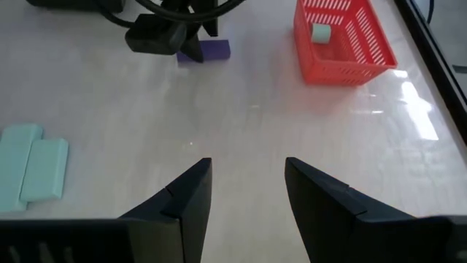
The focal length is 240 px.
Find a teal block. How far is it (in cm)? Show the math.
Pixel: (44, 177)
Edge pixels: (40, 200), (49, 139)
Span in pixels = sqrt((49 - 40)^2 + (200 - 139)^2) = 62 px
Actual span: about 6.1 cm
Depth = focal length * actual span / span in pixels = 240 * 6.1 / 62 = 23.6 cm
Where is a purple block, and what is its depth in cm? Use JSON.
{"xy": [214, 47], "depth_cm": 33.3}
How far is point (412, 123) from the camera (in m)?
0.32
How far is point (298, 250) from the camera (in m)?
0.23
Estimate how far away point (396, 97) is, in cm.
34.4
